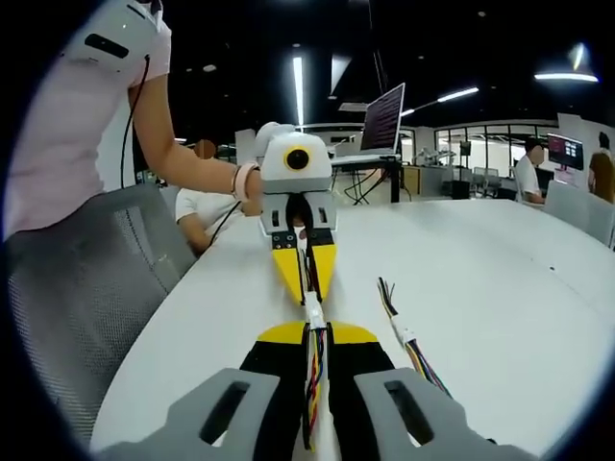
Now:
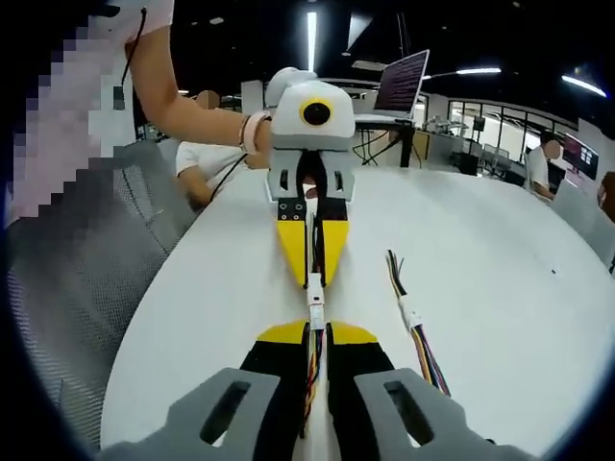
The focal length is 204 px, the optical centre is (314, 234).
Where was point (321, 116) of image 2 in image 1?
[301, 161]
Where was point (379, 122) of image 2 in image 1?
[365, 161]
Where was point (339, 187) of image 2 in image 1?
[324, 220]
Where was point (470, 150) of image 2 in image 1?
[460, 176]
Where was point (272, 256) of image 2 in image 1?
[268, 291]
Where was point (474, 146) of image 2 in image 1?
[464, 172]
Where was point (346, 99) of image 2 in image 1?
[321, 144]
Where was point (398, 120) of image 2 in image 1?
[382, 157]
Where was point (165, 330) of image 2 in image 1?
[165, 356]
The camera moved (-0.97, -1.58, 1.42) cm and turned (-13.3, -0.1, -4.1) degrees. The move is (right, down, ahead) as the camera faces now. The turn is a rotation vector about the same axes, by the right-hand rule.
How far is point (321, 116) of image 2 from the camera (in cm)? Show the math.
In image 1: (301, 161)
Lens distortion: too large to triangulate
Depth by eye ≈ 14.2 cm
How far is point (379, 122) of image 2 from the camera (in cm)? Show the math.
In image 1: (365, 161)
Lens distortion: too large to triangulate
Depth by eye ≈ 46.8 cm
